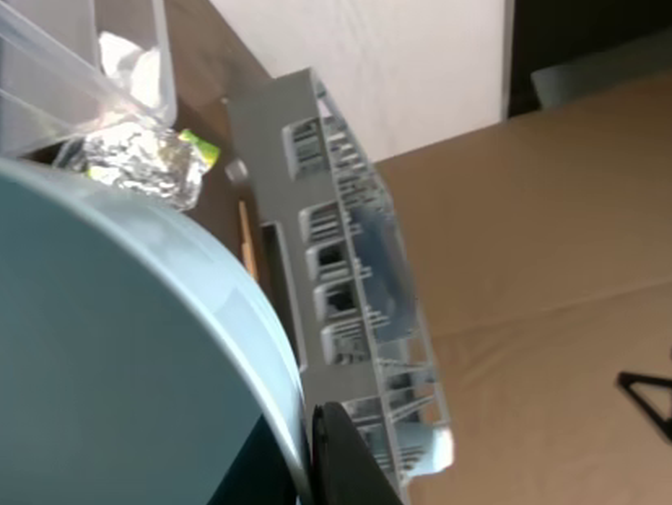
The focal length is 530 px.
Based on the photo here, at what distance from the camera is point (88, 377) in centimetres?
12.6

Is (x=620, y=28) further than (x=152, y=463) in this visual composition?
Yes

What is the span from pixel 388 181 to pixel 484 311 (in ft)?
1.183

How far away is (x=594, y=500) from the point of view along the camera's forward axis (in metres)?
0.994

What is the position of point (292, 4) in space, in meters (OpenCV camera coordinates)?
(-0.057, -0.317, 0.664)

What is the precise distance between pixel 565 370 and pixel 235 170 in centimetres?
80.8

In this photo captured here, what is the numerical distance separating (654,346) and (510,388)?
270mm

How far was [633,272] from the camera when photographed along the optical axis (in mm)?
1038

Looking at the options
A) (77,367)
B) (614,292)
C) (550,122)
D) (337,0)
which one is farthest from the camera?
(550,122)

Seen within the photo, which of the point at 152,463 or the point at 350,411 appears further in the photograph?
the point at 350,411

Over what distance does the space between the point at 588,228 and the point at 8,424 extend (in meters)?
1.117

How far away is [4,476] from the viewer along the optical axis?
12.8 centimetres

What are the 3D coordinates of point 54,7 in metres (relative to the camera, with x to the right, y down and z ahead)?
(-0.137, -0.119, 0.246)

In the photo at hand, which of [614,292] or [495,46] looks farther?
[614,292]

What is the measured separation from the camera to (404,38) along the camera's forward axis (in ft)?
2.622

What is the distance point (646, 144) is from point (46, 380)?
1200mm

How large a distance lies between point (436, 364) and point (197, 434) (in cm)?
103.7

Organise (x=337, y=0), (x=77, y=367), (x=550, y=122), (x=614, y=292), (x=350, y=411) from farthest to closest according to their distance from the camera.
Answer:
1. (x=550, y=122)
2. (x=614, y=292)
3. (x=337, y=0)
4. (x=350, y=411)
5. (x=77, y=367)

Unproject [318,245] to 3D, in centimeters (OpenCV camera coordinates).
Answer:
(-1.8, -0.7, 52.1)

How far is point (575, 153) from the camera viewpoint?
111.2 cm

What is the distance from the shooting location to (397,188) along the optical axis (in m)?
1.219

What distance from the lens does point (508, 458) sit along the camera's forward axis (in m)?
1.044

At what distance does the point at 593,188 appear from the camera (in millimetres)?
1089
